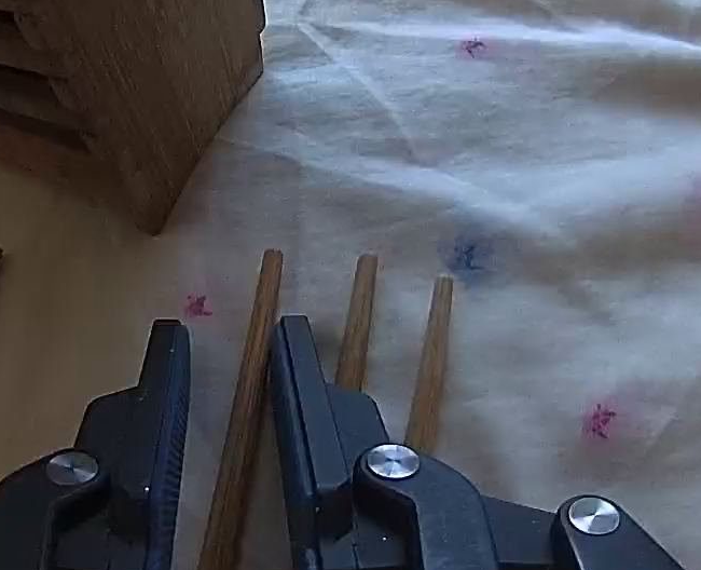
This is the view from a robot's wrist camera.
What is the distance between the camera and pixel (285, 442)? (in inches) 3.8 inches
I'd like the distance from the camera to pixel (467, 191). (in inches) 5.7 inches
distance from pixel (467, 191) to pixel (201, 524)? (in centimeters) 8.8 centimeters
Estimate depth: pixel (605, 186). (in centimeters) 14.3 centimeters
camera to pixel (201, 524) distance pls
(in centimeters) 11.6 centimeters
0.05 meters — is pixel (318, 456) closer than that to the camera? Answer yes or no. no
